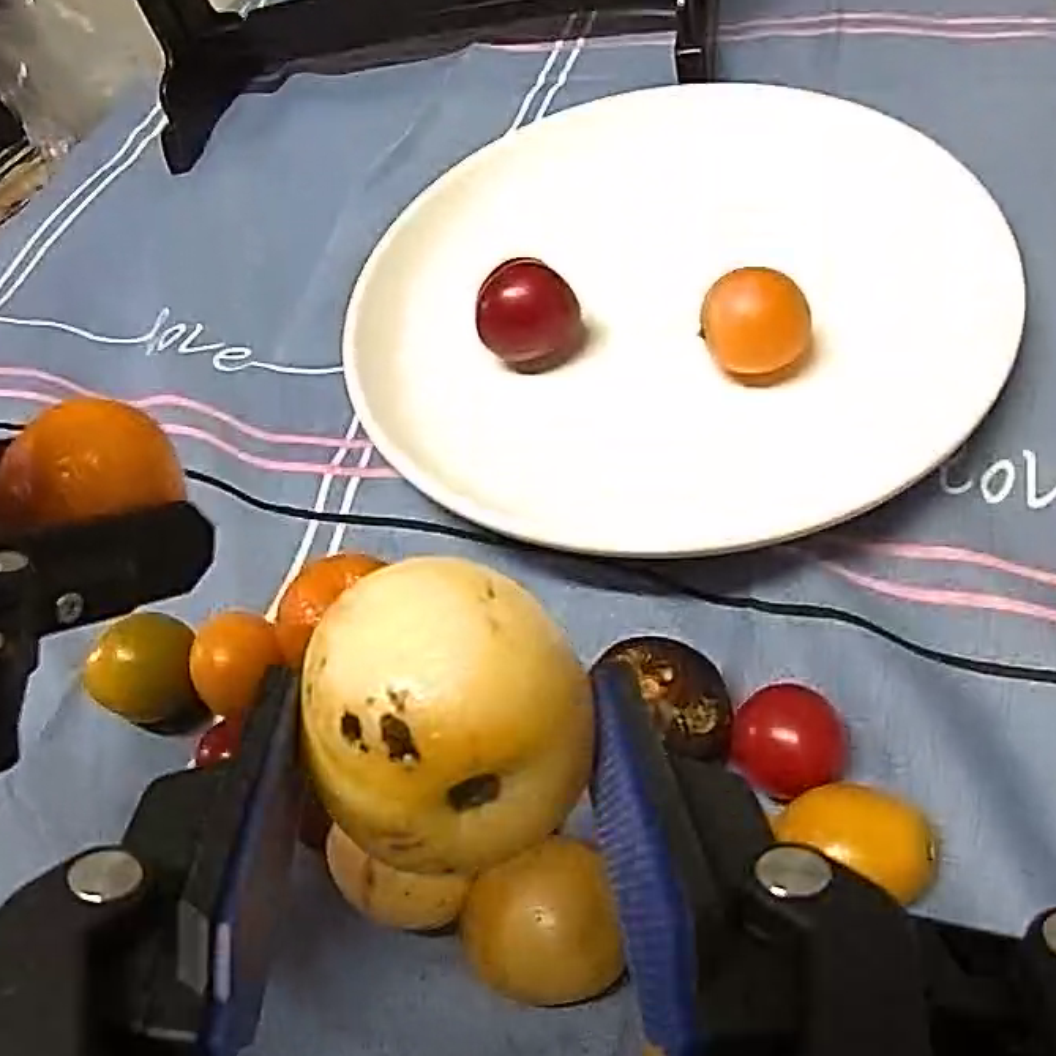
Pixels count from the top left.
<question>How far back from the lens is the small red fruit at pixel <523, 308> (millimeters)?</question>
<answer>Depth: 347 millimeters.</answer>
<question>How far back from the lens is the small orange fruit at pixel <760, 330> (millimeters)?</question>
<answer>Depth: 313 millimeters.</answer>
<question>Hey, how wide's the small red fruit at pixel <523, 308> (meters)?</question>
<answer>About 0.042 meters across.</answer>
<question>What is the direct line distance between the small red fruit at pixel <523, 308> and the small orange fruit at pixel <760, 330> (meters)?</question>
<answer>Just about 0.086 meters.</answer>
